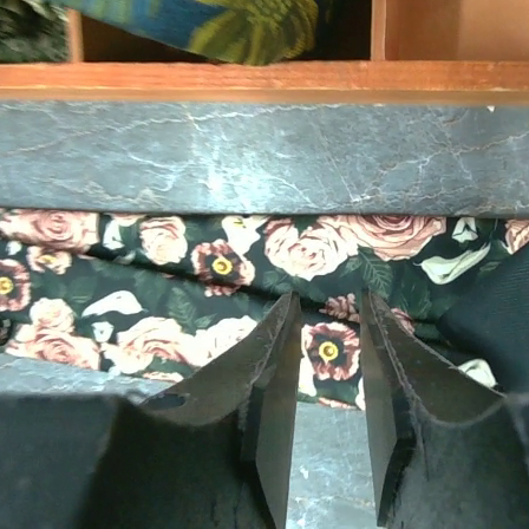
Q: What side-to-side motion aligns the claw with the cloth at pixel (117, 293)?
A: Left 3.3 inches
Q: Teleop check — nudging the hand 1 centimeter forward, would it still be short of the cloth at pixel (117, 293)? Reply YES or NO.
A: YES
